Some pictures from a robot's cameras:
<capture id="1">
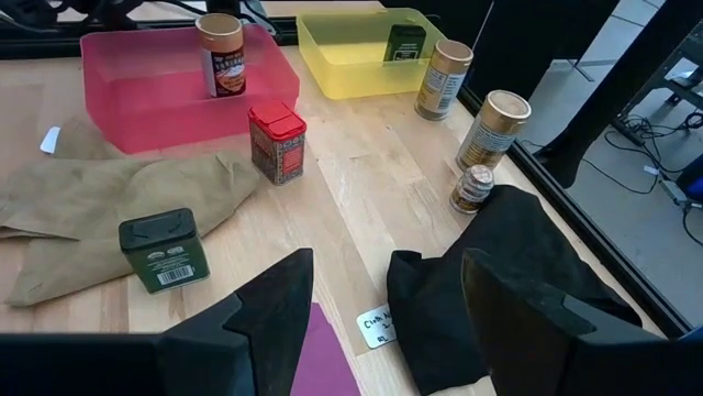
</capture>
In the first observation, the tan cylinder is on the left.
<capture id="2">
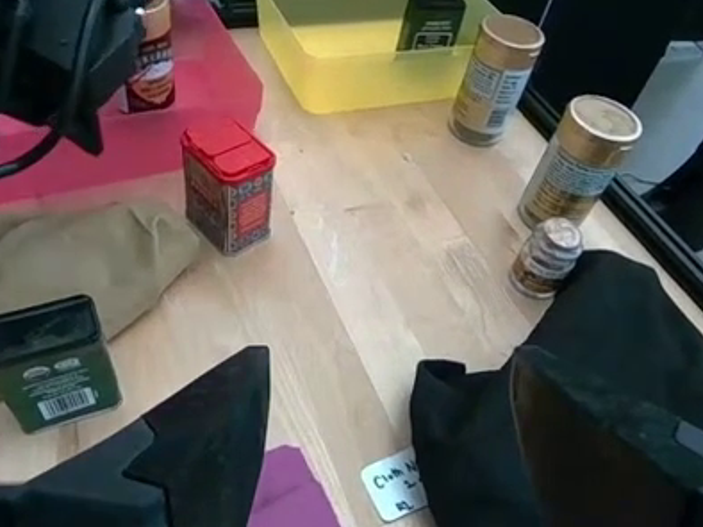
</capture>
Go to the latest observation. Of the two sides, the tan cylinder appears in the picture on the right.
